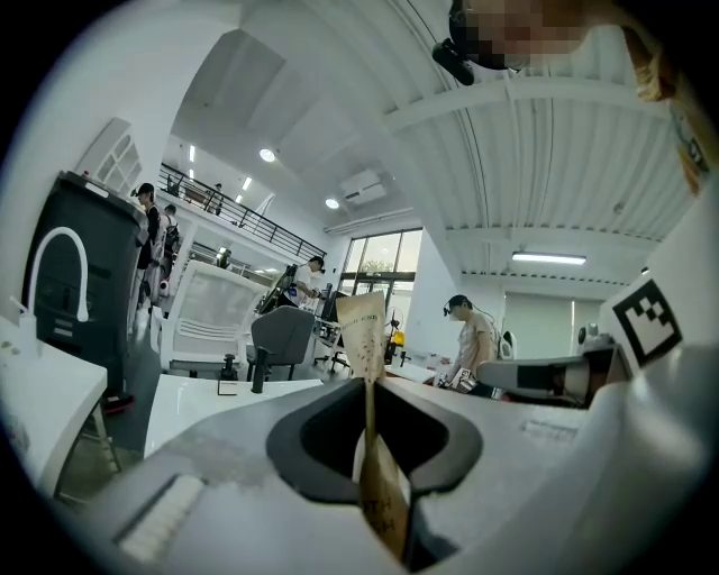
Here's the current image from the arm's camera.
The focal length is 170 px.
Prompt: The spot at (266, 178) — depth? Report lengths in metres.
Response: roughly 4.685 metres

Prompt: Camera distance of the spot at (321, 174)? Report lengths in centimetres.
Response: roughly 502.8 centimetres

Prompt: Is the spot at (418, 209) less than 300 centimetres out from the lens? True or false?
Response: true

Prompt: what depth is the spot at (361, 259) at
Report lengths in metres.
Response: roughly 6.320 metres

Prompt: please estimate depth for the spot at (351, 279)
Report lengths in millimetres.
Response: roughly 6283 millimetres

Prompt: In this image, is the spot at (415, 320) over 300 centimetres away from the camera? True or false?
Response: true

